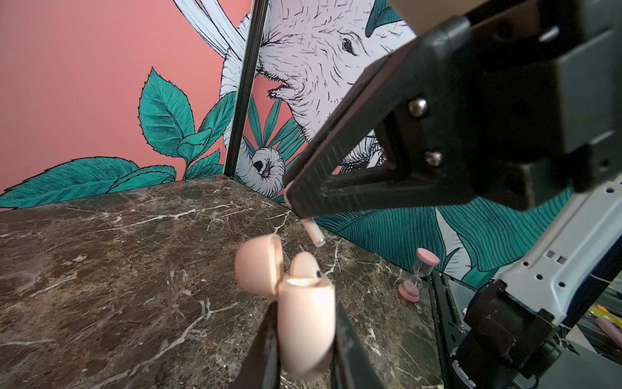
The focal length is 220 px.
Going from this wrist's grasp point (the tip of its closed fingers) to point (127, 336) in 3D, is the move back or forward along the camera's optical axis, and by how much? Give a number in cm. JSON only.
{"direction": "forward", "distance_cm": 16.2}

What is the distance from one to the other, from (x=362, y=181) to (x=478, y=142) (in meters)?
0.048

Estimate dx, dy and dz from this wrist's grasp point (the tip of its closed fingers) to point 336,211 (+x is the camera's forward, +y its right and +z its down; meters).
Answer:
(0.004, 0.015, -0.041)

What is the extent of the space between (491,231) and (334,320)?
26.42 inches

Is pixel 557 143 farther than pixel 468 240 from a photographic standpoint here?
No

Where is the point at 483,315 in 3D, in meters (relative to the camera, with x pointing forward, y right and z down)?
(0.296, 0.243, 0.162)

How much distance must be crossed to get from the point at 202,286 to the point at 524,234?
2.364 ft

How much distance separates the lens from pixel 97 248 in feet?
1.147

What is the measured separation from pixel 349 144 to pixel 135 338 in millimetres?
329

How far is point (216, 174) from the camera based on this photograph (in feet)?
2.496

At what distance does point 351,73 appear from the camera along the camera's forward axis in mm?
628

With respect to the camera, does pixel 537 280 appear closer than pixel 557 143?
No

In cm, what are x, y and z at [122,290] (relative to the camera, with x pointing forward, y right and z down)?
(30.2, -25.2, 13.3)

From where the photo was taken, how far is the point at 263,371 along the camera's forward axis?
2.42 inches

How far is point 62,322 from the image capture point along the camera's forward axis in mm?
248

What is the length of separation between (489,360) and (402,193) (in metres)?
0.369

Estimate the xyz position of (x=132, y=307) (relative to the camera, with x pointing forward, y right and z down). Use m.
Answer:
(0.286, -0.225, 0.147)

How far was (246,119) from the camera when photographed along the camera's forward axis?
2.644 feet

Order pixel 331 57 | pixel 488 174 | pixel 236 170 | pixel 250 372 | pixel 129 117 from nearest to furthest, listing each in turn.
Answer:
1. pixel 250 372
2. pixel 488 174
3. pixel 129 117
4. pixel 331 57
5. pixel 236 170

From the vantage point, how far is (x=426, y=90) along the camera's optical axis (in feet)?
0.260

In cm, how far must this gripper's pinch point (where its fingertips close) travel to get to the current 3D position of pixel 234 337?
25.7

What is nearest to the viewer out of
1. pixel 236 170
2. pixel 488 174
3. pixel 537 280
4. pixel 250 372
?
pixel 250 372

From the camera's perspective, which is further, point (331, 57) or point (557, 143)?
point (331, 57)

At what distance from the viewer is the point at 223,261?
0.407 metres

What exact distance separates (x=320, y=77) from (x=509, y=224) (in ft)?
2.032

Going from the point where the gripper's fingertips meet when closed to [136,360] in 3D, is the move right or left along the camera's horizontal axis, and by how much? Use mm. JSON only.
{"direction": "left", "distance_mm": 182}

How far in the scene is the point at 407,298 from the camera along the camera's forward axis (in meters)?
0.466
